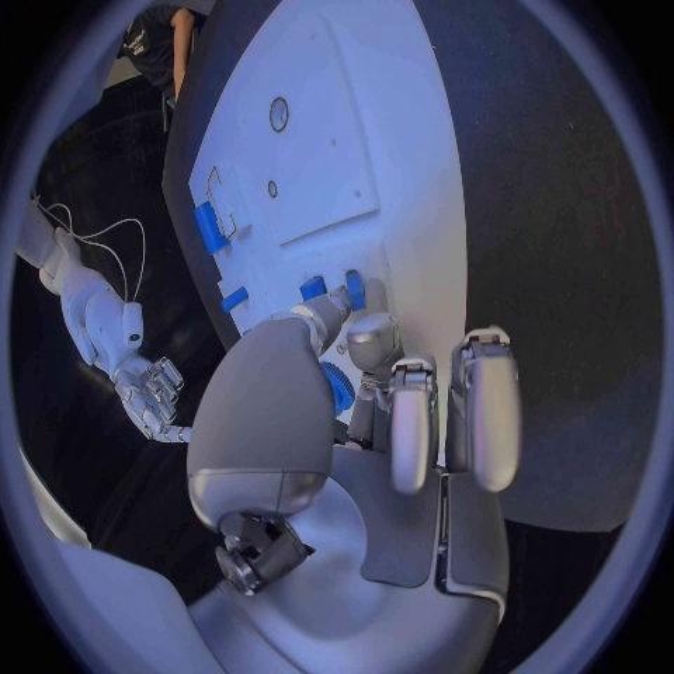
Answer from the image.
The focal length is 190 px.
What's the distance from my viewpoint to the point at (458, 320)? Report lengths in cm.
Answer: 11.4 cm
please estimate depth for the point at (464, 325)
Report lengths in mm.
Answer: 113 mm
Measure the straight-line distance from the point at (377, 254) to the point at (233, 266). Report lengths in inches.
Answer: 9.6 in
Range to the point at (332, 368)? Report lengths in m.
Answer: 0.227 m
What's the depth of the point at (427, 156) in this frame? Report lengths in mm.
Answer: 79 mm
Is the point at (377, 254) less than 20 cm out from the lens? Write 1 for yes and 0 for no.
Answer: 1
